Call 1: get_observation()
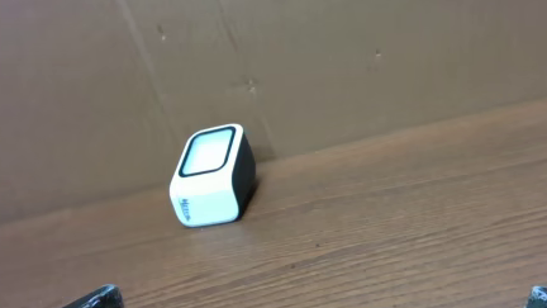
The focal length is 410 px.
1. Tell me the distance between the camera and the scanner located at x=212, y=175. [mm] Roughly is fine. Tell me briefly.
524 mm or so.
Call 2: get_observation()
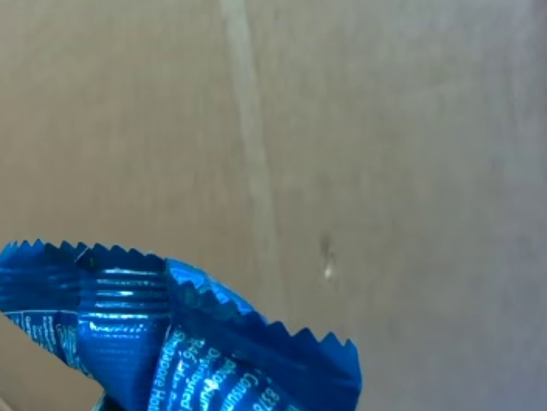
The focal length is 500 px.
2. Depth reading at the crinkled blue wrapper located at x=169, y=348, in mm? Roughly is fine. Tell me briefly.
Roughly 76 mm from the viewpoint.
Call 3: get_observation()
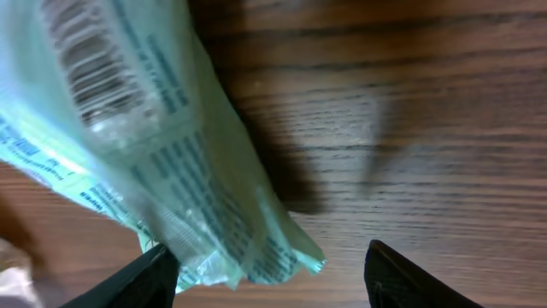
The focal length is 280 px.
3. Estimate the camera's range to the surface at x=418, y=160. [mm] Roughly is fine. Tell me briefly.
92 mm from the camera.
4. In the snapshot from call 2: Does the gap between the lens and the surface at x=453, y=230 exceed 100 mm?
yes
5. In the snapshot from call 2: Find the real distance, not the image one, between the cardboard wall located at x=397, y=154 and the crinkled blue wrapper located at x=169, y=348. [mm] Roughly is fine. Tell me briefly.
About 168 mm.
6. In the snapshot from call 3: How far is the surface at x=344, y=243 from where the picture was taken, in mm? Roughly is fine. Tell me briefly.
127 mm.
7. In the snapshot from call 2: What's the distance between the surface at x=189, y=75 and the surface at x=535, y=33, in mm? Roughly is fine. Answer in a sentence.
I'd say 182 mm.
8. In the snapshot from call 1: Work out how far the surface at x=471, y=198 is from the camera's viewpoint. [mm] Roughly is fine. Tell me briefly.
403 mm or so.
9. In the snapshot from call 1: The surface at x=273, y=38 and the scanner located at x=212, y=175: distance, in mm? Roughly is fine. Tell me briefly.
About 218 mm.
